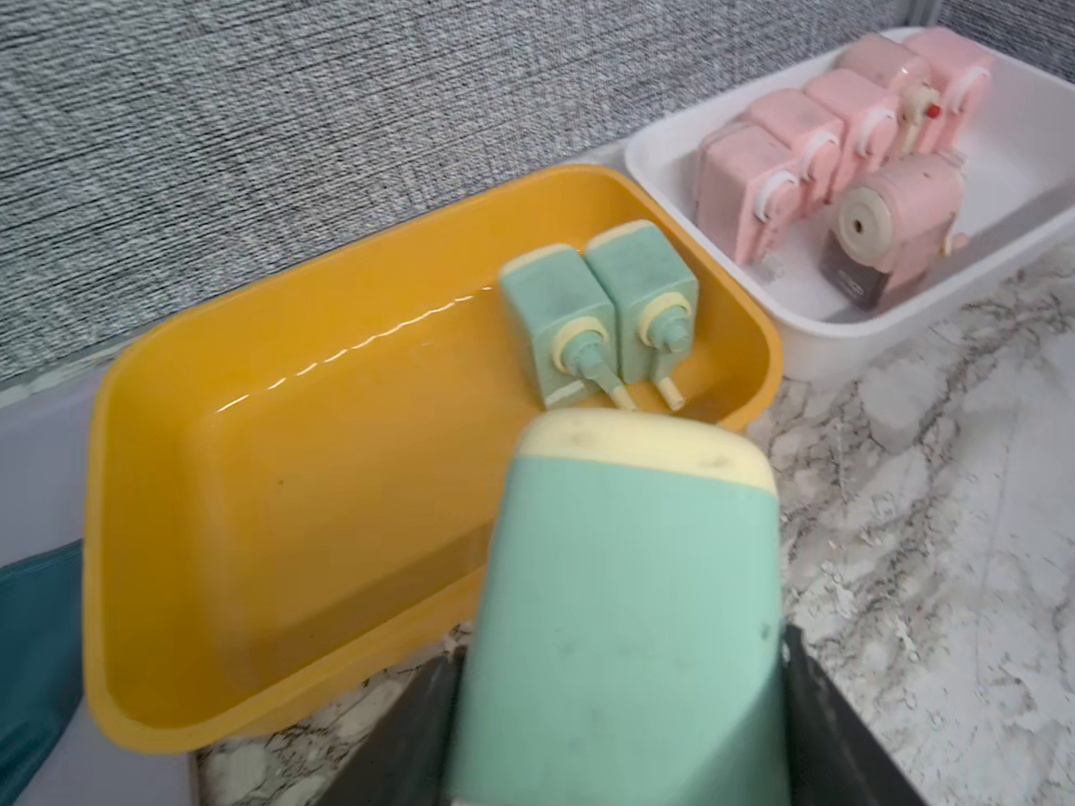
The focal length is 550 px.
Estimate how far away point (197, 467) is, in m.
0.344
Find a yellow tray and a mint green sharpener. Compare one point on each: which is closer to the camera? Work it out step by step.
Yellow tray: at (310, 420), depth ~ 36.3 cm
Mint green sharpener: at (620, 720), depth ~ 7.0 cm
Compare the depths: 7.0 < 36.3
Closer to the camera: mint green sharpener
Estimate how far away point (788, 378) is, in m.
0.367
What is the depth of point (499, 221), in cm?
41.6
